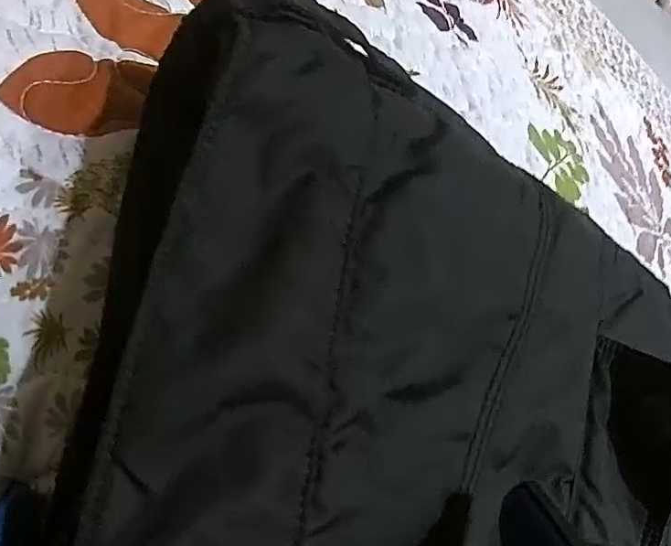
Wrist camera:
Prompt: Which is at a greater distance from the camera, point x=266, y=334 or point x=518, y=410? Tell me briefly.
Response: Point x=518, y=410, I'd say.

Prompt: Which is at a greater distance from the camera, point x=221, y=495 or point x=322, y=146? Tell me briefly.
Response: Point x=322, y=146, I'd say.

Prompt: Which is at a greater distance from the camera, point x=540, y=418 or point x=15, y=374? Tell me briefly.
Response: Point x=540, y=418, I'd say.

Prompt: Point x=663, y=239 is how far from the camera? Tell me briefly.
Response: Roughly 443 mm.

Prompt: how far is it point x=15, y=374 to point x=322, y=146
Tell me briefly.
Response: Around 75 mm.

